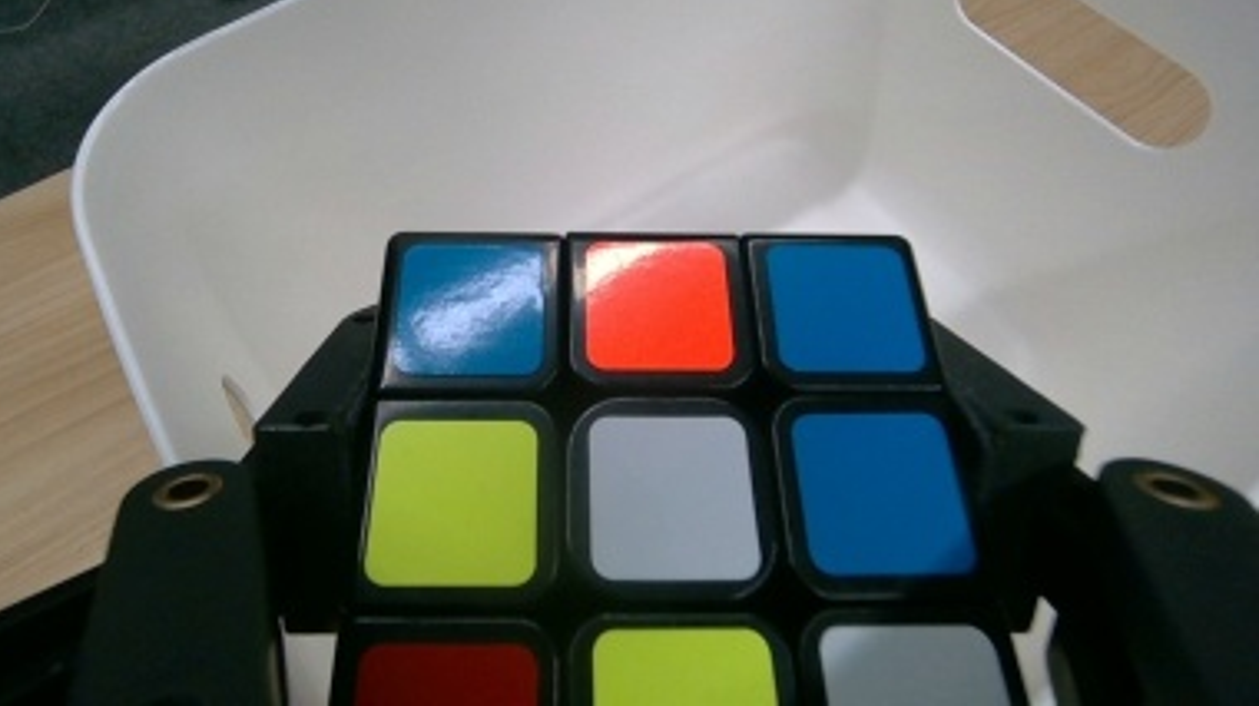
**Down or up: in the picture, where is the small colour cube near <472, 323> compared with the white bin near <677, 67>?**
down

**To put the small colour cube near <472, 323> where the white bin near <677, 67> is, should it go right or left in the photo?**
right

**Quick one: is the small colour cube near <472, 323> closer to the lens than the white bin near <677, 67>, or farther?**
closer

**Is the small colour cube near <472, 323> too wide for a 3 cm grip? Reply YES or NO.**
NO

